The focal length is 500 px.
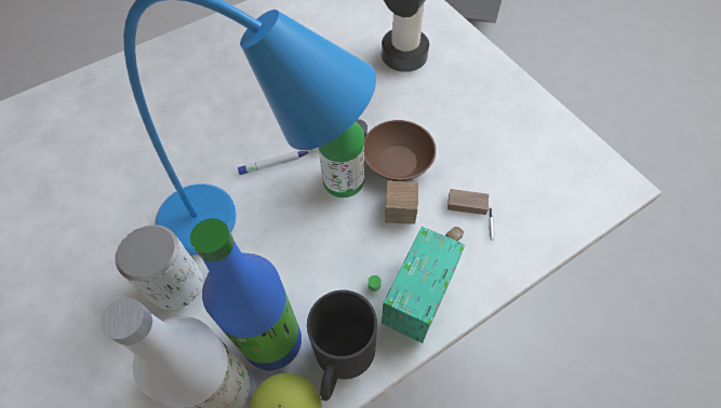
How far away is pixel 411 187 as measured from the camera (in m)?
0.713

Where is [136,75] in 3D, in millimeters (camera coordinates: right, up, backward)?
(-209, 121, -474)

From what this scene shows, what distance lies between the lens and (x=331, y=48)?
407 mm

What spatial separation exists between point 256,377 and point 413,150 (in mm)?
405

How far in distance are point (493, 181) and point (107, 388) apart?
597mm

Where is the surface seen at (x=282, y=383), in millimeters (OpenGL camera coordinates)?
(-86, -198, -553)

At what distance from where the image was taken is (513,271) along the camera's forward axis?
0.694 metres

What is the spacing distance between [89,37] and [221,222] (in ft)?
7.156

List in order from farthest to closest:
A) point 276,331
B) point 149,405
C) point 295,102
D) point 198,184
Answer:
point 198,184 > point 149,405 > point 276,331 > point 295,102

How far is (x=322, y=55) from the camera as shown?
1.303ft

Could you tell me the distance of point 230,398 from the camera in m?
0.523

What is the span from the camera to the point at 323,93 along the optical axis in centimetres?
39.9

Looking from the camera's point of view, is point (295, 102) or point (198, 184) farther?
point (198, 184)

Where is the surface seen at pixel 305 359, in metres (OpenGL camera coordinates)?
(-0.070, -0.198, -0.635)

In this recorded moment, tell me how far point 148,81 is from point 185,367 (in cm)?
61.7

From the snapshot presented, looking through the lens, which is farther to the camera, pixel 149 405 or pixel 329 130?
pixel 149 405

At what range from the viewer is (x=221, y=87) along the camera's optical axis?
87.1 cm

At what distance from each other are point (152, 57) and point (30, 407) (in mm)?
591

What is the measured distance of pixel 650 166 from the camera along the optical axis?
180.4 cm

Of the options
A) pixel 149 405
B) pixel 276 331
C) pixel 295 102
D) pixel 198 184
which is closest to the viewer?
pixel 295 102

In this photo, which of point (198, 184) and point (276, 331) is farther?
point (198, 184)

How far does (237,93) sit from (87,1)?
1887 mm

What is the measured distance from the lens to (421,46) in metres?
0.869
